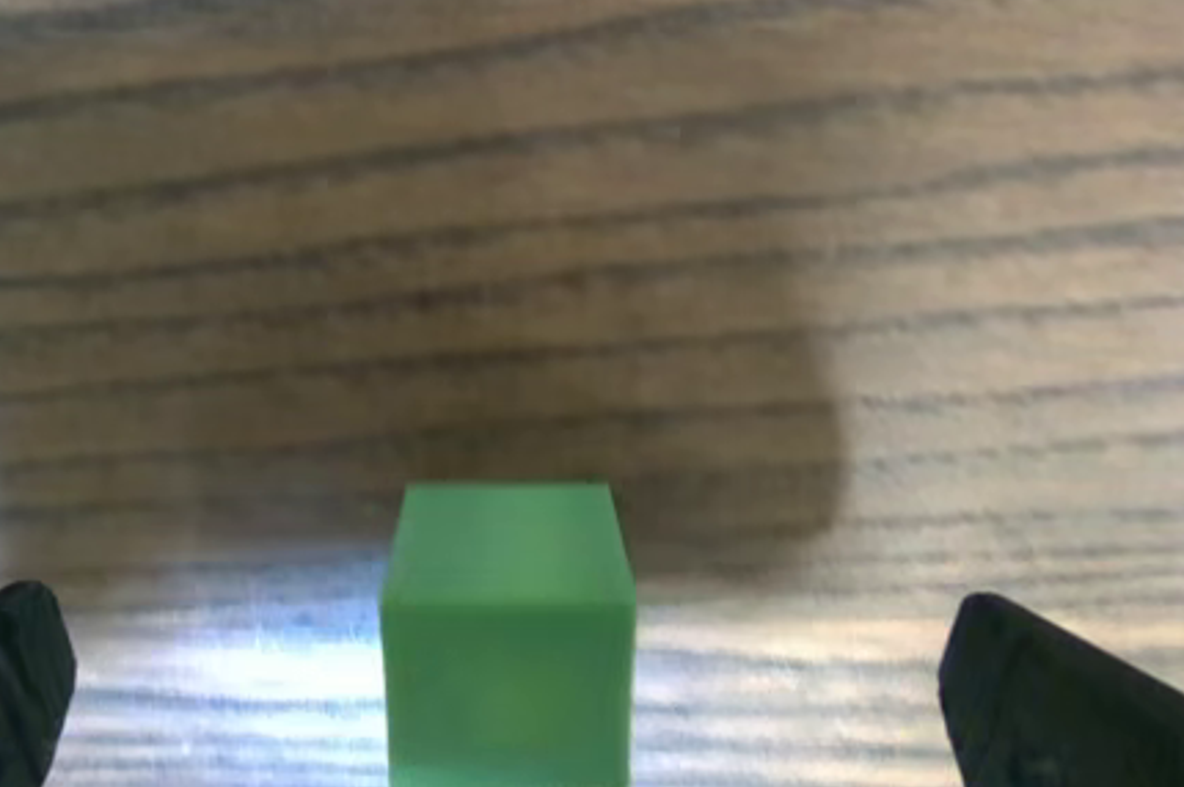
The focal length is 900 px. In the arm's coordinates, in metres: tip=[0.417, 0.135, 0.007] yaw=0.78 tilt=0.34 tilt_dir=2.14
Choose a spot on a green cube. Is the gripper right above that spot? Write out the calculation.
Green cube: pixel (508, 595)
Going straight down, the gripper lands at: (508, 628)
Offset right in the image ≈ 0.001 m
Offset up in the image ≈ 0.005 m
Image right, in the arm's axes = (cos(yaw), sin(yaw)) = (cos(0.78), sin(0.78)) = (0.711, 0.703)
Image up, in the arm's axes = (-sin(yaw), cos(yaw)) = (-0.703, 0.711)
Move = offset right * image right + offset up * image up = 0.001 * (0.711, 0.703) + 0.005 * (-0.703, 0.711) = (-0.003, 0.004) m
New position = tip + move = (0.417, 0.135) + (-0.003, 0.004) = (0.414, 0.139) m
Length of the move = sqrt((-0.003)^2 + 0.004^2) = 0.005 m
Lined up (within 0.02 m)? 0.005 < 0.02, so yes
